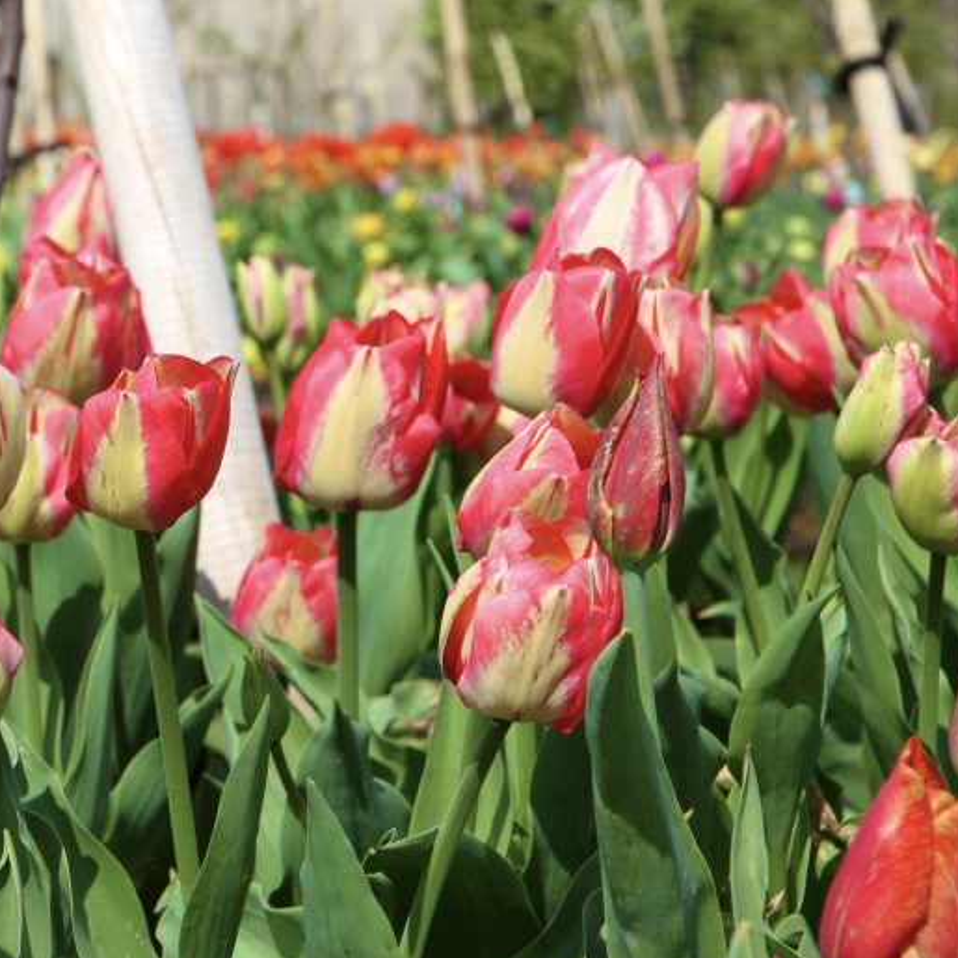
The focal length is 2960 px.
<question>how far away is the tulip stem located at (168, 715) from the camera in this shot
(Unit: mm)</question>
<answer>839</answer>
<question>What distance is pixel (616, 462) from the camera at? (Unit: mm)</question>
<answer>778</answer>
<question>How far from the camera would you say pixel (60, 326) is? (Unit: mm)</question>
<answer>976</answer>
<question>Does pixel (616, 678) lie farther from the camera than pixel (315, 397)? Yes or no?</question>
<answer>no</answer>
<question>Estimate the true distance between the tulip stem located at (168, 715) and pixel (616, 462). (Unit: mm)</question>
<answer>151</answer>
